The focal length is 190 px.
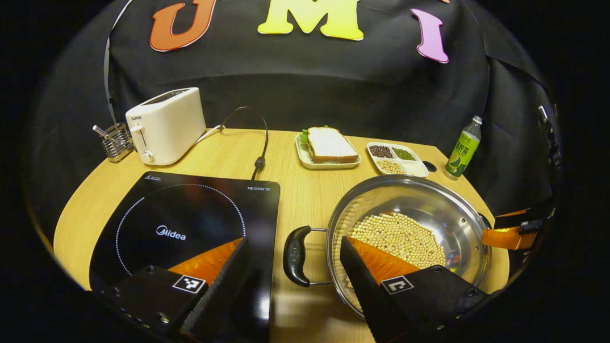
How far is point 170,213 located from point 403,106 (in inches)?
28.59

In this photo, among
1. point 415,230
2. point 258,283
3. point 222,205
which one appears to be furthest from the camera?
point 415,230

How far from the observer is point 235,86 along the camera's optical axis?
19.01 inches

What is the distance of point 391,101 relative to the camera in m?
0.54

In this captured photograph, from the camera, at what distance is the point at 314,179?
35.6cm

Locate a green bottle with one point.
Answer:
[463, 149]

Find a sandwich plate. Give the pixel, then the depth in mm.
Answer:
(327,149), 377 mm

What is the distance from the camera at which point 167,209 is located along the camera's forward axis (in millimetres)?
188

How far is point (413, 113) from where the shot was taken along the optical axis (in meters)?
0.56

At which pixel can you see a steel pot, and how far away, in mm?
[421,199], 261 mm

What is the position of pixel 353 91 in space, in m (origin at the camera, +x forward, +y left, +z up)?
(0.523, -0.160, 0.295)

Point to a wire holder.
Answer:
(117, 141)

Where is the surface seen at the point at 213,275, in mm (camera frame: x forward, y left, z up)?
(82, 54, -71)

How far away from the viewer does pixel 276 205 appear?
232 millimetres

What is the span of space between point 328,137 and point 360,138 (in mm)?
142

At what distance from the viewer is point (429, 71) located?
1.488 feet

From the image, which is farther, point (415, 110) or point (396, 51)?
point (415, 110)

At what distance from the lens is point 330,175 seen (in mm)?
368

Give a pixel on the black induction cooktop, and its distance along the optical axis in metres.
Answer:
(182, 225), 0.174 metres

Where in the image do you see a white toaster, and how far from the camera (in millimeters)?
(165,126), 280 millimeters

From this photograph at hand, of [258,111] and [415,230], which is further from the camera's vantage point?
[258,111]

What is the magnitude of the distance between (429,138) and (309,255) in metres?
0.71

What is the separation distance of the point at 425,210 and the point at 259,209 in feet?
0.88
